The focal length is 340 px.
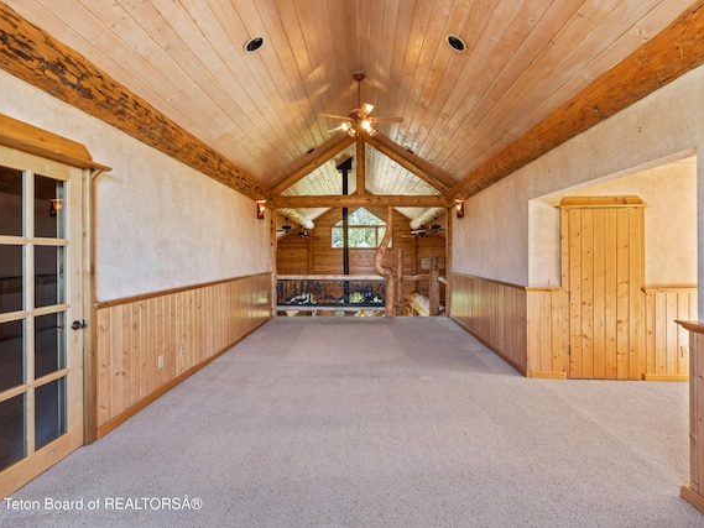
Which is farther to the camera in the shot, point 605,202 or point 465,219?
point 465,219

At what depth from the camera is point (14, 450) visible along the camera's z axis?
2001 mm

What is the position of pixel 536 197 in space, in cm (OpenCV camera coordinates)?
(198, -72, 365)

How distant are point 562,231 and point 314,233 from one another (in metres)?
9.75

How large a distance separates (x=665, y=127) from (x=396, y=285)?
7141 mm

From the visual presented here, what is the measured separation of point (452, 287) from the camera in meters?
7.01

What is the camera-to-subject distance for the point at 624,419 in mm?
2719

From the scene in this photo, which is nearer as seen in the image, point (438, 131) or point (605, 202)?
point (605, 202)

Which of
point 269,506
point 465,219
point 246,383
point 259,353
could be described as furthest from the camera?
point 465,219

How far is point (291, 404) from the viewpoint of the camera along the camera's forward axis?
2986 millimetres

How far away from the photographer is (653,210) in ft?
11.6

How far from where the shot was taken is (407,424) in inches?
104

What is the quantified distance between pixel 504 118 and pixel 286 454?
3728 mm

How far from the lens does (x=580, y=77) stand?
2.58 meters

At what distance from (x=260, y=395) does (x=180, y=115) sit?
9.15ft

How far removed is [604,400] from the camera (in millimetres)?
3098

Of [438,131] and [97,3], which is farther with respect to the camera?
[438,131]

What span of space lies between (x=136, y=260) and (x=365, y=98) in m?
3.90

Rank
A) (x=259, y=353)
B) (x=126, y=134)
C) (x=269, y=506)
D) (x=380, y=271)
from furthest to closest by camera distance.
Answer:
(x=380, y=271) > (x=259, y=353) > (x=126, y=134) > (x=269, y=506)

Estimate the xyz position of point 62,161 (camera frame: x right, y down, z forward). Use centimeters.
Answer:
(-186, -66, 217)

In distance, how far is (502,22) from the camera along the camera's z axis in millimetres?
2483

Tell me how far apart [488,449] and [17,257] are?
3.17 meters

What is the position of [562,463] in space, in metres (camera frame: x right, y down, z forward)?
(1.33, 1.26, 2.16)
